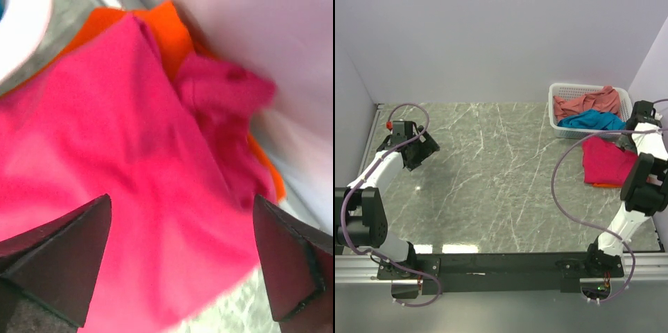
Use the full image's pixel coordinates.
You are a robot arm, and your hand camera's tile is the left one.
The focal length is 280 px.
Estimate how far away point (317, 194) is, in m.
0.245
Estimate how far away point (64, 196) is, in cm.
18.0
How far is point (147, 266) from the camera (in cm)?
20.4
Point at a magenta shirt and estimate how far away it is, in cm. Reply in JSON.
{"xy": [93, 164], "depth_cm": 18.1}
